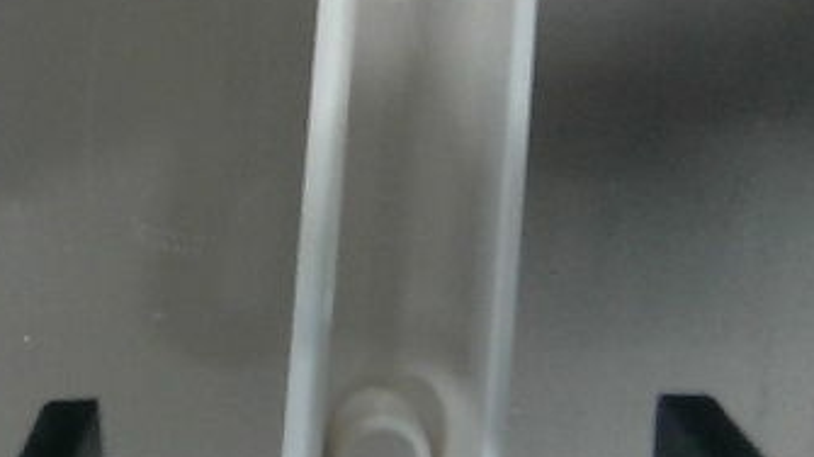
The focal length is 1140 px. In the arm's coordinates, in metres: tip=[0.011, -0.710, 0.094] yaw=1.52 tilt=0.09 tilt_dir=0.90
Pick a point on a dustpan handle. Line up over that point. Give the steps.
Dustpan handle: pixel (411, 307)
Where the gripper would land: (348, 312)
Gap right in the picture: about 0.011 m
Gap up in the picture: about 0.000 m
Picture right, in the arm's axes = (cos(yaw), sin(yaw)) = (cos(1.52), sin(1.52)) = (0.051, 0.999)
Picture up, in the arm's axes = (-sin(yaw), cos(yaw)) = (-0.999, 0.051)
Move = gap right * picture right + gap up * picture up = 0.011 * (0.051, 0.999) + 0.000 * (-0.999, 0.051) = (0.001, 0.011) m
New position = tip + move = (0.011, -0.710) + (0.001, 0.011) = (0.012, -0.699) m
Distance to move = sqrt(0.001^2 + 0.011^2) = 0.011 m
Lined up before the move (within 0.02 m)? 0.011 < 0.02, so yes
